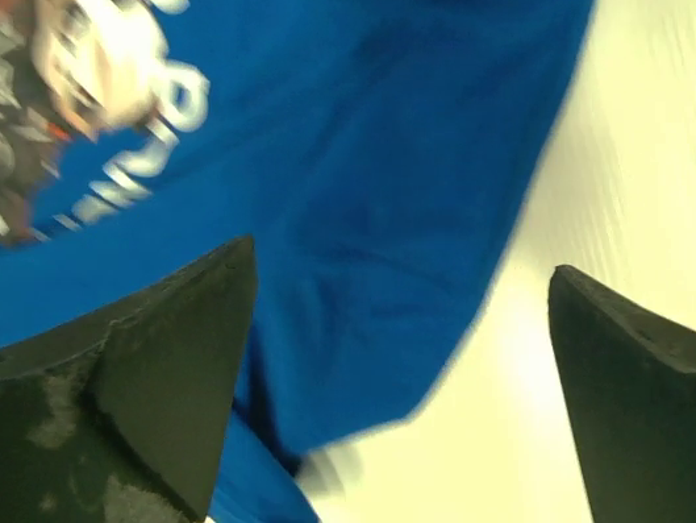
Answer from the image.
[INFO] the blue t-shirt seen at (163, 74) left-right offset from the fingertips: 112 millimetres left
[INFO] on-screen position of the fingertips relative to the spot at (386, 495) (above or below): above
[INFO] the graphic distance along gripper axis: 161 millimetres
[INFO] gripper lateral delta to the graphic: 195 millimetres left
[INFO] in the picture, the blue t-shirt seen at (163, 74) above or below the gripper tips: above
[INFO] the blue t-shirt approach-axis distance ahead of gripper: 138 millimetres
